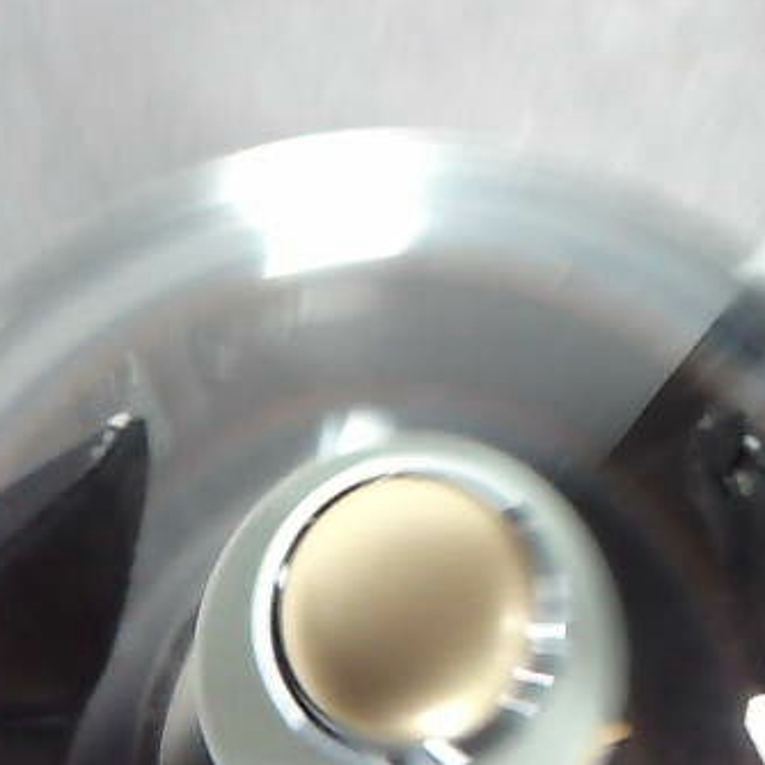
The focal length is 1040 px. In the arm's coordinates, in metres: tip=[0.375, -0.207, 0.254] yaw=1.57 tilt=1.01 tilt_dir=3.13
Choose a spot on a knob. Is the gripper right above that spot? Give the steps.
Knob: pixel (408, 605)
Where the gripper would land: (421, 564)
Offset right in the picture ≈ -0.002 m
Offset up in the picture ≈ -0.006 m
Picture right, in the arm's axes = (cos(yaw), sin(yaw)) = (cos(1.57), sin(1.57)) = (0.001, 1.000)
Picture up, in the arm's axes = (-sin(yaw), cos(yaw)) = (-1.000, 0.001)
Move = offset right · picture right + offset up · picture up = -0.002 · (0.001, 1.000) + (-0.006) · (-1.000, 0.001) = (0.006, -0.002) m
Goal = tip + move = (0.375, -0.207) + (0.006, -0.002) = (0.381, -0.209) m
Length of the move = √(0.006² + (-0.002)²) = 0.006 m
Lined up (within 0.02 m)? 0.006 < 0.02, so yes
